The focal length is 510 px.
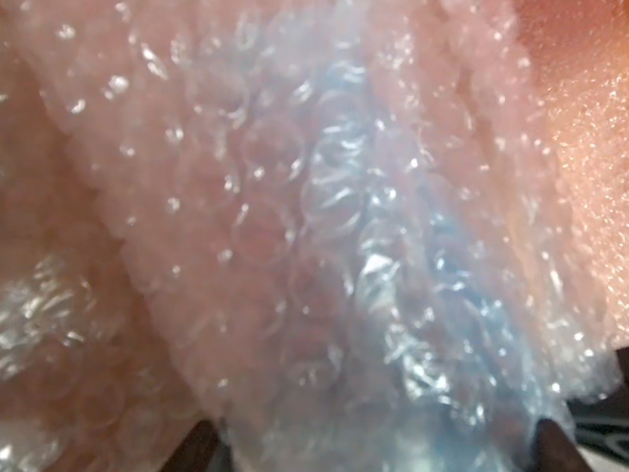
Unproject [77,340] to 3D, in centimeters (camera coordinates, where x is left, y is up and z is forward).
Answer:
(4.5, -1.8, 11.1)

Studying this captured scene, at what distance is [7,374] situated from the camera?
0.343ft

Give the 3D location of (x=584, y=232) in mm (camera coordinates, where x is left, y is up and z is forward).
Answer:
(-131, 2, 232)

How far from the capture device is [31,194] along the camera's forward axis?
0.10 m

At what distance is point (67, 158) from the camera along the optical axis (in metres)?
0.11

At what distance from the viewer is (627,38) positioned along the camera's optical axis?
0.26 meters

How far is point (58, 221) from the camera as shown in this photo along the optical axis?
0.351 feet

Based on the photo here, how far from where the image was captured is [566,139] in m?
0.22

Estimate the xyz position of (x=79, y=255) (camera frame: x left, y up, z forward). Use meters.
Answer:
(0.045, -0.003, 0.109)

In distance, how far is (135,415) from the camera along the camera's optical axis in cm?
11.8

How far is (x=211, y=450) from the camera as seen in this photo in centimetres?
9.5

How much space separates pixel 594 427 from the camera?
117mm
